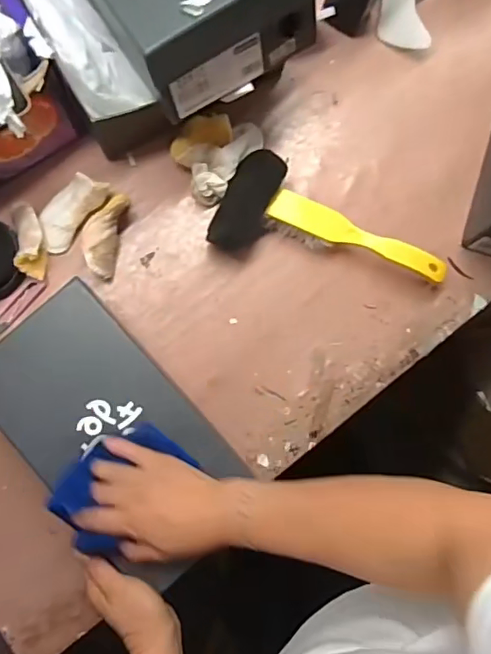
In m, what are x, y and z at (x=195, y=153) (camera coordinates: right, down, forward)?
(-0.062, -0.207, 0.617)

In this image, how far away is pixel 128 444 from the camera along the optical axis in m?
0.501

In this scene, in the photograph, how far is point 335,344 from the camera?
0.628 metres

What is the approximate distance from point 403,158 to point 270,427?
37.7cm

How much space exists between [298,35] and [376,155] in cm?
19.3

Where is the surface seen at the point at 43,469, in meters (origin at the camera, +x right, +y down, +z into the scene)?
(-0.204, 0.142, 0.505)

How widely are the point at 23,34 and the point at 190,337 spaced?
1.182 feet

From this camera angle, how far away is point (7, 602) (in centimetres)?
57.4

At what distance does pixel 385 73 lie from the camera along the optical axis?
26.58 inches

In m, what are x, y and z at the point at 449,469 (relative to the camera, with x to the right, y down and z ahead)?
(0.450, 0.320, 1.179)

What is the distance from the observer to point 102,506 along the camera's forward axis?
48.3 cm

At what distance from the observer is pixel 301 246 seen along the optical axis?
646 millimetres

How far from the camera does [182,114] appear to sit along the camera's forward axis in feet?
1.753

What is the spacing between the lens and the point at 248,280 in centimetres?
64.3

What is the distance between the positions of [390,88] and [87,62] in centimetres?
37.5

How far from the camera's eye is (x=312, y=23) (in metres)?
0.527

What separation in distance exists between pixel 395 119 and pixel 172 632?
63.3 centimetres

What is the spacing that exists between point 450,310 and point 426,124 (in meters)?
0.237
